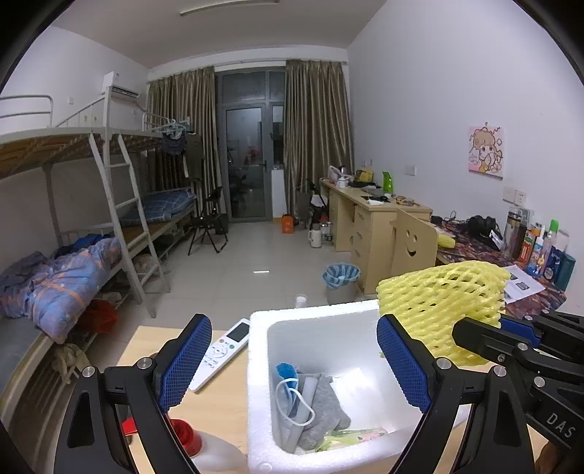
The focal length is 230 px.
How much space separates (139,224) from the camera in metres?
2.29

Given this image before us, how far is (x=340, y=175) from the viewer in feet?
8.56

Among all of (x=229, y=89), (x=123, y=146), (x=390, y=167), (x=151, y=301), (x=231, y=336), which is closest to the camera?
(x=231, y=336)

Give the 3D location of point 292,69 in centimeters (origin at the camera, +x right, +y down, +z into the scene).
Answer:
(-0.7, -286.2, 260.9)

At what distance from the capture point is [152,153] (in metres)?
2.90

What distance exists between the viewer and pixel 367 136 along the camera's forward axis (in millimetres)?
2566

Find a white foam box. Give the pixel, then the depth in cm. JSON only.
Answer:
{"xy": [257, 368], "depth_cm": 17.2}

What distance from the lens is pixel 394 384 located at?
0.702 ft

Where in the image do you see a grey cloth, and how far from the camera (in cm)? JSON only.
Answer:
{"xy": [324, 408], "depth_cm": 21.4}

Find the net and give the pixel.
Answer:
[443,295]

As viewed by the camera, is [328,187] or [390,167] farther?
[328,187]

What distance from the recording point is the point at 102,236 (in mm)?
1305

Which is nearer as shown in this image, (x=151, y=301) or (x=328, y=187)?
(x=151, y=301)

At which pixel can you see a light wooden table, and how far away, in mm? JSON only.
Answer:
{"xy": [222, 405], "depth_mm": 271}

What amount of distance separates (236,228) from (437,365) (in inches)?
138.77

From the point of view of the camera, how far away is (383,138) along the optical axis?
85.03 inches

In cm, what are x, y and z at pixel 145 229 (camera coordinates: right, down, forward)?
(-121.8, -19.7, 155.8)

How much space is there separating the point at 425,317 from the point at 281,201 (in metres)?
3.54

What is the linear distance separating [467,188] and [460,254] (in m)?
0.70

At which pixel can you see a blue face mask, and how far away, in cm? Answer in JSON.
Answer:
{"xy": [288, 390], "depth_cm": 20.1}

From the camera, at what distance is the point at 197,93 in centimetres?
259.6

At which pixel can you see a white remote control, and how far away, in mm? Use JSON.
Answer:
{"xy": [222, 353], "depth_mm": 348}

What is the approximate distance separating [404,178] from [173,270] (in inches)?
99.67
